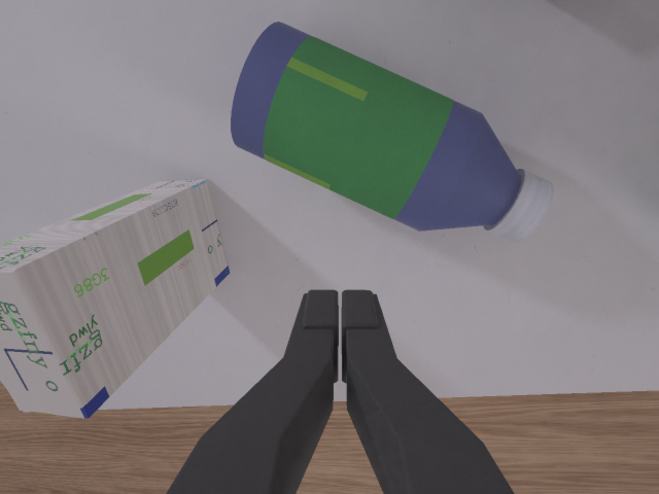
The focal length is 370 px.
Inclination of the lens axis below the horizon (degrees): 63
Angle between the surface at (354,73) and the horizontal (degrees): 54
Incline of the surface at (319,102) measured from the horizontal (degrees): 19
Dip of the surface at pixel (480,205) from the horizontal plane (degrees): 31
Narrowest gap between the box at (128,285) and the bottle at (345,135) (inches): 1.8
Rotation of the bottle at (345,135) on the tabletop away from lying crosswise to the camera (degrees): 22
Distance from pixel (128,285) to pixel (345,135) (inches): 4.4
